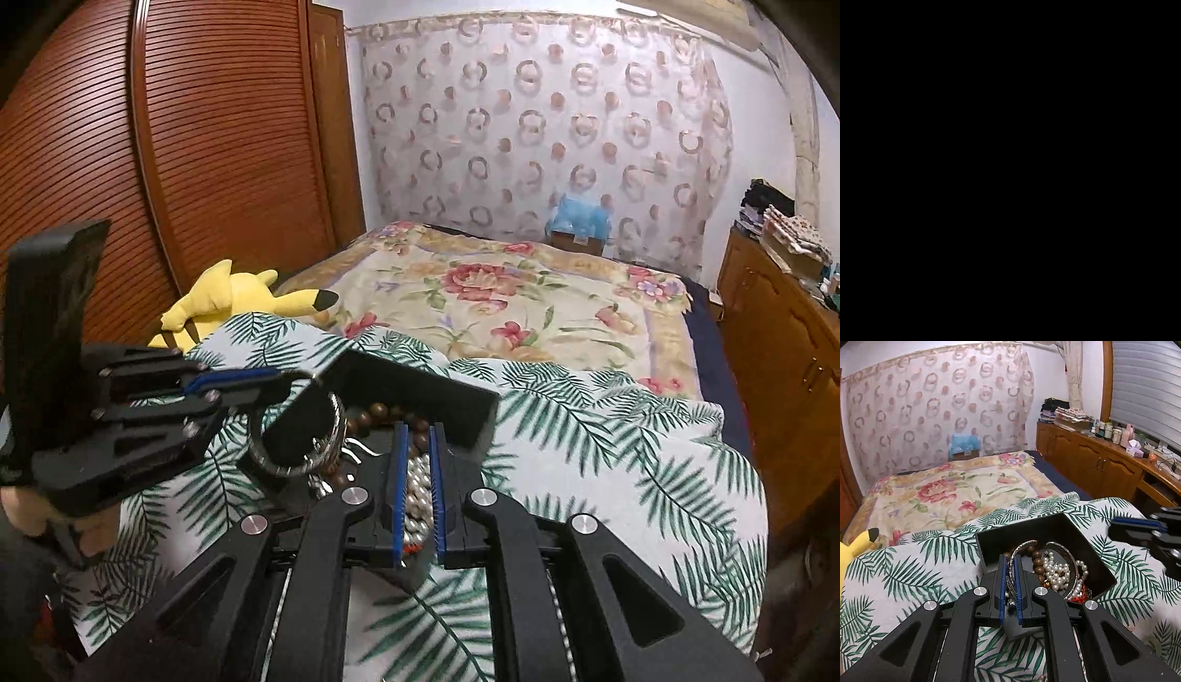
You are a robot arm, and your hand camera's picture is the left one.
what's the real distance pixel column 356, row 90 to the box at pixel column 420, row 389
Answer: about 7.7 feet
Distance between pixel column 653, row 156 and pixel column 415, row 159 please
Answer: about 4.9 feet
So how much further back is pixel column 356, row 90 than pixel column 653, row 156, then?
Answer: about 1.6 feet
how far away is pixel column 653, row 217 from pixel column 460, row 548
Answer: about 6.6 feet
is the box at pixel column 420, row 389 closer than 1.7 feet to the camera
Reply YES or NO.
Answer: YES
Is the distance from the camera to pixel column 212, row 299 smaller than the distance from the camera to pixel column 460, row 548? Reply YES or NO.
Answer: NO
What distance is pixel column 525, row 201 from the camera at?
Answer: about 5.6 feet
What's the z-distance of pixel column 415, row 159 from the camera?
Answer: about 6.1 feet
